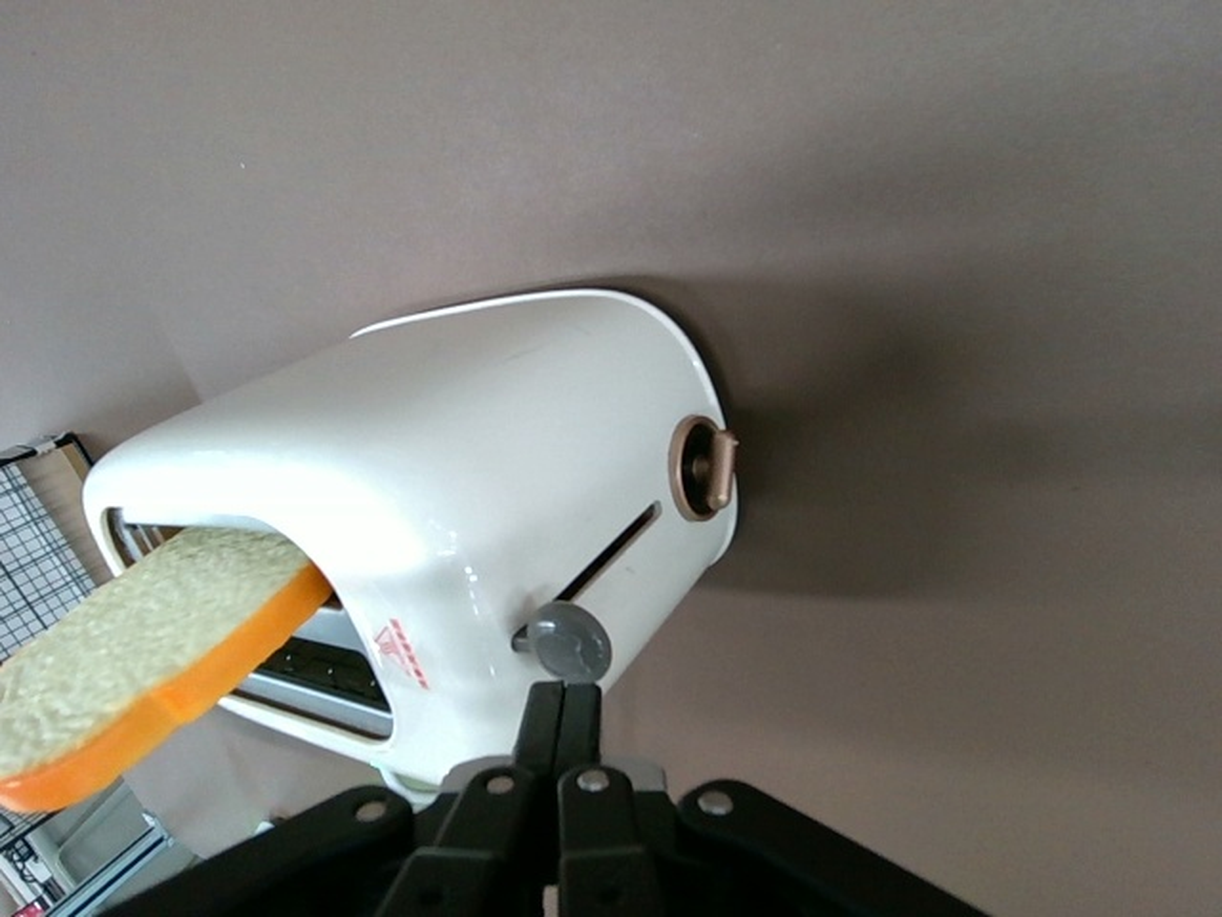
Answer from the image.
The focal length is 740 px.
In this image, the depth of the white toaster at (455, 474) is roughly twenty centimetres.
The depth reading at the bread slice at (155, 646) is twenty-two centimetres.
